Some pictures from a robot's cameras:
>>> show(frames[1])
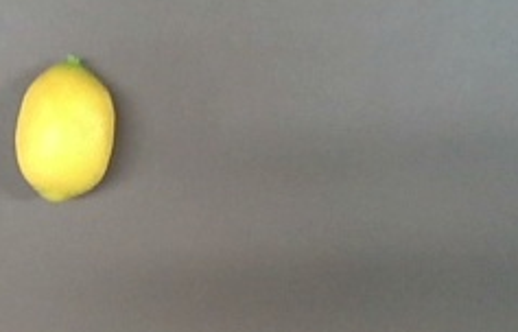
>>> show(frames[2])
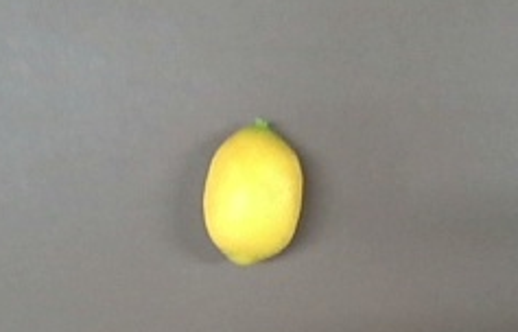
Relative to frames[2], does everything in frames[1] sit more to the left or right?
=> left
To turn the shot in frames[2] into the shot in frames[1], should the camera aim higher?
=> no
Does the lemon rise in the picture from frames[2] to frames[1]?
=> yes
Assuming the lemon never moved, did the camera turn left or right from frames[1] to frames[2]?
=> left
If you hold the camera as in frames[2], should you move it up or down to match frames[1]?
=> down
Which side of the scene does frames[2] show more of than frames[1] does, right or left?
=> left
